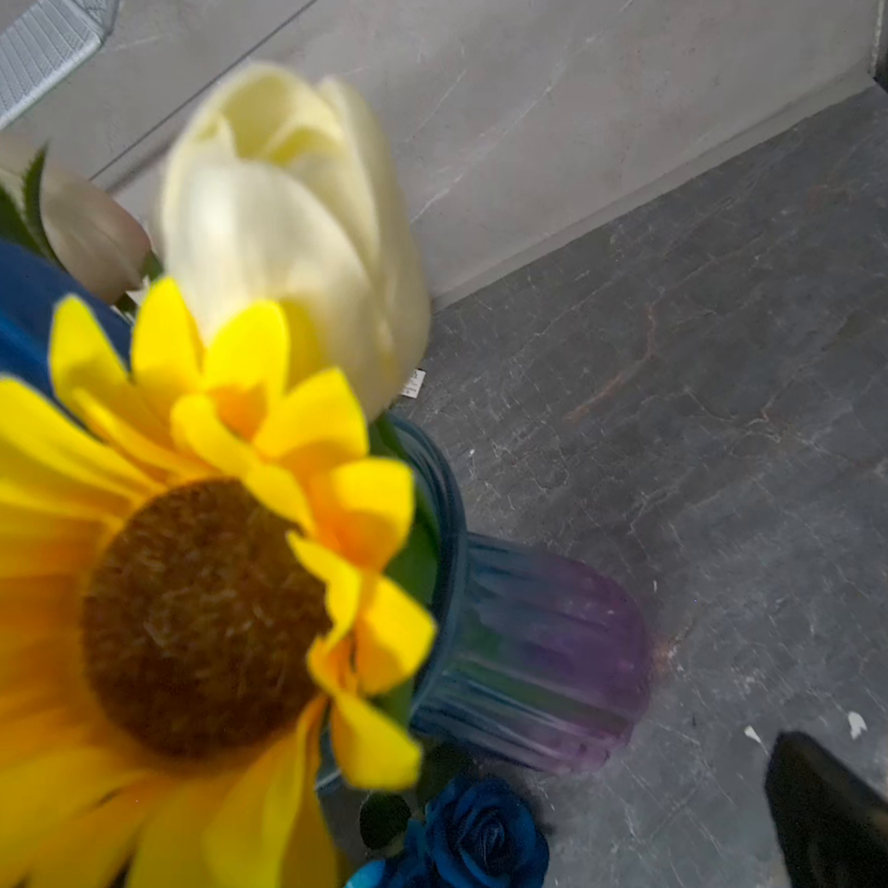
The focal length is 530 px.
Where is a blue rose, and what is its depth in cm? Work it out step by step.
Pixel: (487, 846)
Edge pixels: (438, 874), (537, 825)
Size in the image = sqrt((537 - 438)^2 + (874 - 825)^2) = 110 px
True size ≈ 5.8 cm
Distance from the camera = focal length * true size / size in the image = 530 * 5.8 / 110 = 27.9 cm
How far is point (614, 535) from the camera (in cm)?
34.5
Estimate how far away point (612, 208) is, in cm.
47.2
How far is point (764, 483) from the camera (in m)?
0.318
